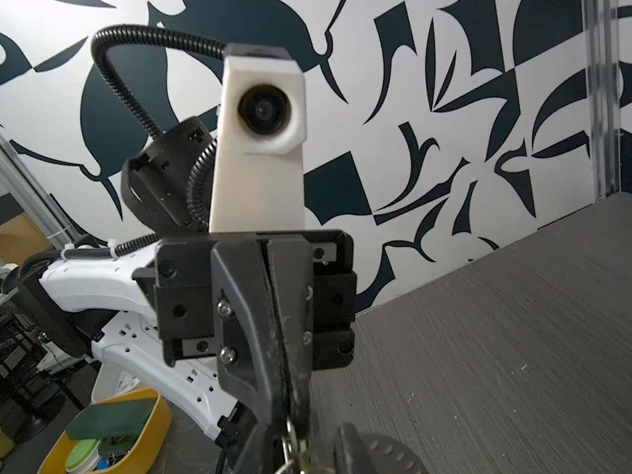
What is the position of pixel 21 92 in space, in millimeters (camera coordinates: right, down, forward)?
(-483, -222, 549)

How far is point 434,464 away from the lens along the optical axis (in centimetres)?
43.1

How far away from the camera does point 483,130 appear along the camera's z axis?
0.681m

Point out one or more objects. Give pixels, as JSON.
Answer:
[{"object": "small rings", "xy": [304, 466]}]

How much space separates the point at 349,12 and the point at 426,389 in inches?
22.72

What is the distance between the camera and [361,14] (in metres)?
0.576

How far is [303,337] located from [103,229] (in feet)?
2.207

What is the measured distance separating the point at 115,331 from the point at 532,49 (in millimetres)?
806

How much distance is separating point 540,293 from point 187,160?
1.956 feet

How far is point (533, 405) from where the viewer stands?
44.3cm

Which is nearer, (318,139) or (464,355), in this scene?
(464,355)

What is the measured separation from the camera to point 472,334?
56.5cm

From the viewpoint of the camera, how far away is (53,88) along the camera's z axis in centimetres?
55.2

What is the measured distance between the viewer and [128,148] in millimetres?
601

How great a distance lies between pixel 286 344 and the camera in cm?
11.1

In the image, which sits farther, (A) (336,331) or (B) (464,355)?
(B) (464,355)

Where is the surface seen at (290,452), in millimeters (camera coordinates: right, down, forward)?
(-6, 49, 82)

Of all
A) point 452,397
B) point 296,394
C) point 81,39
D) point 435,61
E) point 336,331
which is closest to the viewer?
point 296,394
